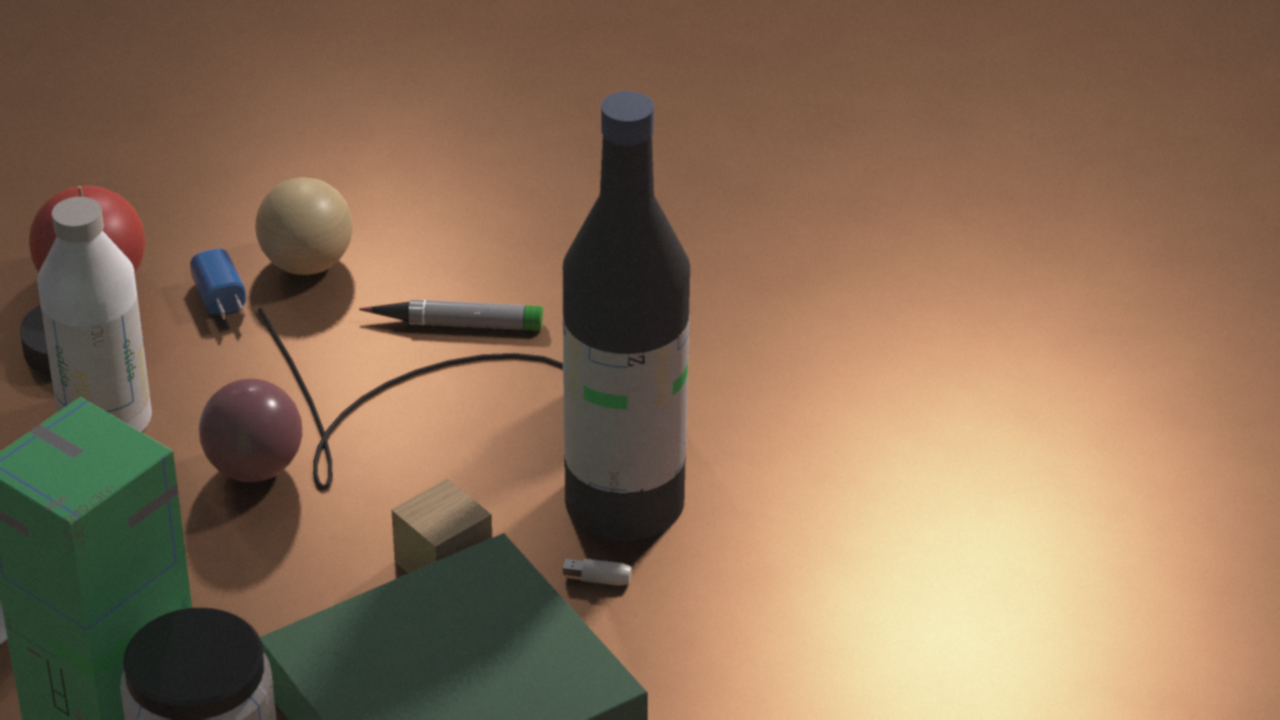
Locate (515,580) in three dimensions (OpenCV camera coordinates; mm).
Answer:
(-74, 131, 1759)

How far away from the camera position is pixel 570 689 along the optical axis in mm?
1690

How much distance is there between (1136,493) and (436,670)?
1.569 ft

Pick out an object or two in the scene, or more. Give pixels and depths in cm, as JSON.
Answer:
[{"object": "ball", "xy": [303, 226], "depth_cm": 200.5}, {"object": "bottle", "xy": [93, 317], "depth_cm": 184.4}]

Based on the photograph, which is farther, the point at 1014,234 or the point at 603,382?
the point at 1014,234

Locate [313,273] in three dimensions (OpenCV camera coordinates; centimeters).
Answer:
(-22.4, -5.9, 203.7)

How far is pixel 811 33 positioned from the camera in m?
2.291

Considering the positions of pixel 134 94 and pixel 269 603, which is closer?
pixel 269 603

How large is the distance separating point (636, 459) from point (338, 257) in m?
0.334

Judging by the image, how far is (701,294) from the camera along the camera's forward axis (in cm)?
203.7

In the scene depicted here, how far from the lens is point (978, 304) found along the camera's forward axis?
6.665ft

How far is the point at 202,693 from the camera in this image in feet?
5.088

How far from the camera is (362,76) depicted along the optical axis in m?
2.240

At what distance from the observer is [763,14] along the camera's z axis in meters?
2.311

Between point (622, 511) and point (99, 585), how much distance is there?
37.8 centimetres

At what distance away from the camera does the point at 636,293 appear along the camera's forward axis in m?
1.725

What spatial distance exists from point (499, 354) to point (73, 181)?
0.370 meters

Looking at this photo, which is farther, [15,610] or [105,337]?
[105,337]
